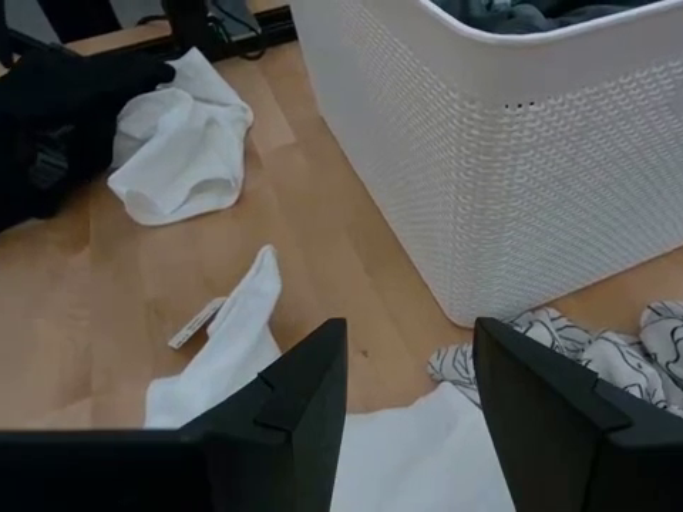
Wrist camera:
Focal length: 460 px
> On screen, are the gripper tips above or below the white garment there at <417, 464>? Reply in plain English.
In the photo, the gripper tips are above the white garment there at <417, 464>.
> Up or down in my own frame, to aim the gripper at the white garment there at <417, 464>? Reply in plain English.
To aim directly at the white garment there at <417, 464>, the end effector must shift, in its own frame, down.
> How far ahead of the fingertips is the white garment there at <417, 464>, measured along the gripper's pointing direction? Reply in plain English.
In the gripper's forward direction, the gap from the tips to the white garment there at <417, 464> measures 10.1 cm.
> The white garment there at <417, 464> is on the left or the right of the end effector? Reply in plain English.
The white garment there at <417, 464> lies to the gripper's right.
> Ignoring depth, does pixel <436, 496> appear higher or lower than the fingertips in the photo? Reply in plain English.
In the photo, pixel <436, 496> appears lower than the fingertips.
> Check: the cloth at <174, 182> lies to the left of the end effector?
yes
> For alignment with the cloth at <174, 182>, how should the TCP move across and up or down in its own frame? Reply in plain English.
In the gripper's frame, pointing the fingers straight at the cloth at <174, 182> calls for a shift of 19.9 cm left and 3.1 cm down.
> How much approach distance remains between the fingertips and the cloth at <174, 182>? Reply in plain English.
The gripper's remaining advance to be level with the cloth at <174, 182> is 34.4 cm.
